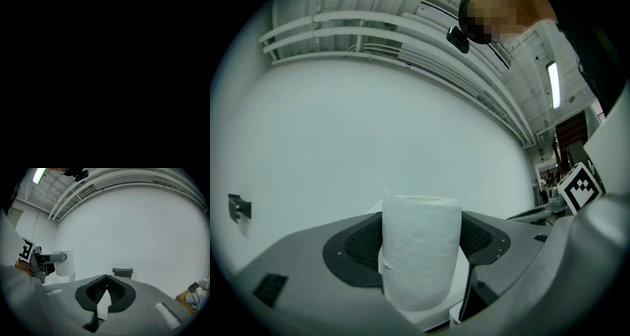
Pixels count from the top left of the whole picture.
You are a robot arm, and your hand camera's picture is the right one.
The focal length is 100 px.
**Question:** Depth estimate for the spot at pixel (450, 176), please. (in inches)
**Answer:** 25 inches

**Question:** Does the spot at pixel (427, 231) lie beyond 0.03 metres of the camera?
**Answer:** yes

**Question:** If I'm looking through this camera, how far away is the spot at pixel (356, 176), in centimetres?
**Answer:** 41 centimetres

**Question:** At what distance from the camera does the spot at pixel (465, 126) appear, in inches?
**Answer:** 37 inches

